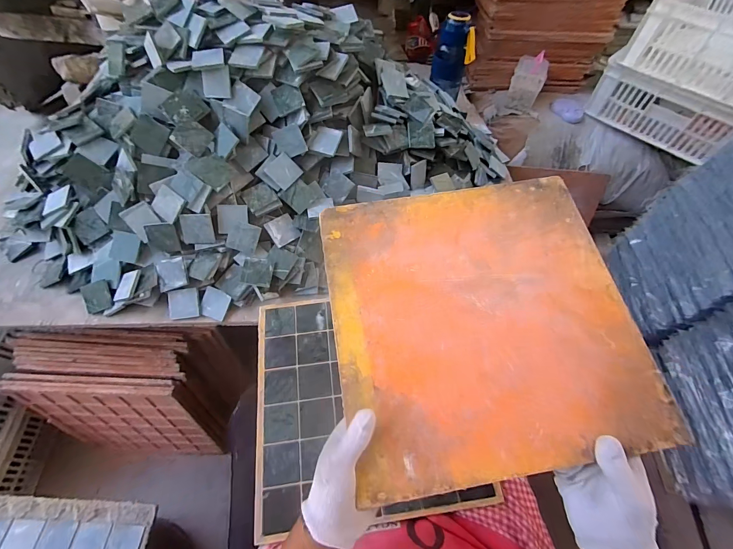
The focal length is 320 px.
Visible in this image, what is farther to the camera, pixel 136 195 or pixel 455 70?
pixel 455 70

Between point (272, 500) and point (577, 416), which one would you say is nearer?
point (577, 416)

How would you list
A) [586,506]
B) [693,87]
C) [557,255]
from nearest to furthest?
[586,506]
[557,255]
[693,87]

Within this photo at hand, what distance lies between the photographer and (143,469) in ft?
2.79

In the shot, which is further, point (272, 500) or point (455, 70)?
point (455, 70)

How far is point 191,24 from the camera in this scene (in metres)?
0.54

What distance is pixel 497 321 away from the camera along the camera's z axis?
0.36 metres

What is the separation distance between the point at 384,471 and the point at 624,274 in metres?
1.08

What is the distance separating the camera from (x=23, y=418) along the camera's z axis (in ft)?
2.64

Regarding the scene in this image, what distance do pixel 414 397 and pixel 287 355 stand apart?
0.27 meters

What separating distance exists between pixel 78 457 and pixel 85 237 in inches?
25.68

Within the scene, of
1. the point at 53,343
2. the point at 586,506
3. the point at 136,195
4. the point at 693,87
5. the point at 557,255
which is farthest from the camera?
the point at 693,87

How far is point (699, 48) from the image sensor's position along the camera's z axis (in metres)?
0.74

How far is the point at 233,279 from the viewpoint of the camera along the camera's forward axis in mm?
571

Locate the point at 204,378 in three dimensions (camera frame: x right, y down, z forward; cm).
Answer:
(-37.1, 23.6, 74.3)

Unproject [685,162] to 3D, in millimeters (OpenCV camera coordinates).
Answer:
(918, -325, 930)

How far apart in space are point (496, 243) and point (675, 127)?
2.947 ft

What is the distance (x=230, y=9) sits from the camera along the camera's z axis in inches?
21.01

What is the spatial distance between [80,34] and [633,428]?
187.5cm

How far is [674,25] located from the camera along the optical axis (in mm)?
738

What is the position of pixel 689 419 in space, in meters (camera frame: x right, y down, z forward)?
(0.743, 0.333, 0.749)

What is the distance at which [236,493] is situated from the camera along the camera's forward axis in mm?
462

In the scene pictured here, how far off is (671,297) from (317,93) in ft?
3.33
